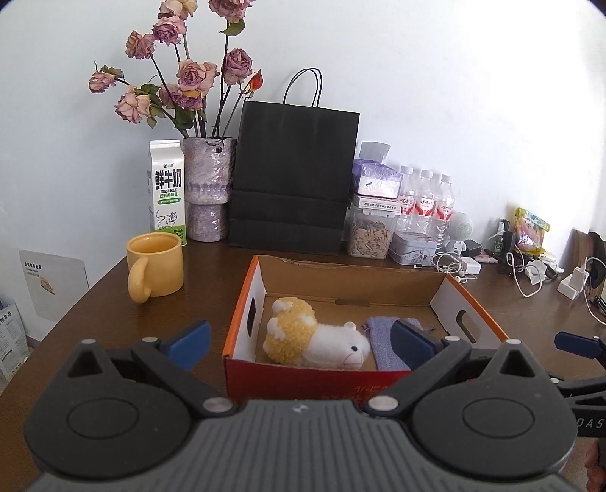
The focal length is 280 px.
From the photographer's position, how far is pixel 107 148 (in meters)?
0.635

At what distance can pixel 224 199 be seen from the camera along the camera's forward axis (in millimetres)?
611

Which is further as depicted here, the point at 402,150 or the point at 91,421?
the point at 402,150

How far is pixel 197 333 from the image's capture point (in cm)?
11.7

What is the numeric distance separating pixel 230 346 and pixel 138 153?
667mm

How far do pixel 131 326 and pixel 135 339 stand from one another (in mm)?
29

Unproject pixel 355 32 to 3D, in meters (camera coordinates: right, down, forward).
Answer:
(0.141, -0.566, 0.557)

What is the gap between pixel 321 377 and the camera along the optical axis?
0.740 feet

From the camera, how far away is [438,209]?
27.50 inches

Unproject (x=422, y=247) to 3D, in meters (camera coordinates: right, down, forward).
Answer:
(0.294, -0.011, 0.643)

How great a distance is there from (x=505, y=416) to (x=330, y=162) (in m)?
0.583

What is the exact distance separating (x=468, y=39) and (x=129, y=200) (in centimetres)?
111.6

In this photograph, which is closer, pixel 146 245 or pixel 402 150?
pixel 146 245

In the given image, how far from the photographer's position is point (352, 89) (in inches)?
24.39

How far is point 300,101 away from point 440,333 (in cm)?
58.8

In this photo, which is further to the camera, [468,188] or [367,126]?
[468,188]

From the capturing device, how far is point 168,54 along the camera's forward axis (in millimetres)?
547

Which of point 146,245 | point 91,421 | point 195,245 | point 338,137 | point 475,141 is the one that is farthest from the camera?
point 475,141

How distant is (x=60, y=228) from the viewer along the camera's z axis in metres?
0.710

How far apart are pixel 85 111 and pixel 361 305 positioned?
91.4 cm

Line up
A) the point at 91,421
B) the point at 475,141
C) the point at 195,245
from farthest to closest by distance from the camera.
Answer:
the point at 475,141
the point at 195,245
the point at 91,421

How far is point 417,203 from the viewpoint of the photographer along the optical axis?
0.691 meters

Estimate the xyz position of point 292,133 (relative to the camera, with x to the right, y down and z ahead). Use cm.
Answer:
(-1.7, -25.3, 56.5)
